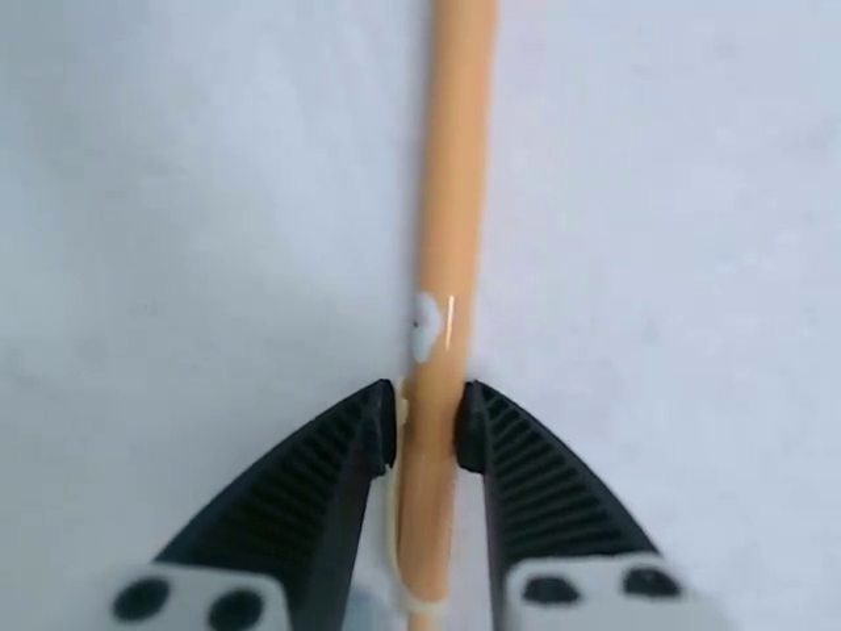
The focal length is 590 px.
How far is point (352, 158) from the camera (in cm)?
14.6
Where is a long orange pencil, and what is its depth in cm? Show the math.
Pixel: (463, 23)
Edges: (415, 298), (471, 303)
Span in pixels = √((471 - 415)² + (303 - 298)²) = 56 px
Real span ≈ 1.4 cm
Depth = focal length · real span / span in pixels = 590 · 1.4 / 56 = 14.8 cm
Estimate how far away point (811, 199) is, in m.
0.15
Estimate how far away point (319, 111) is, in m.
0.14
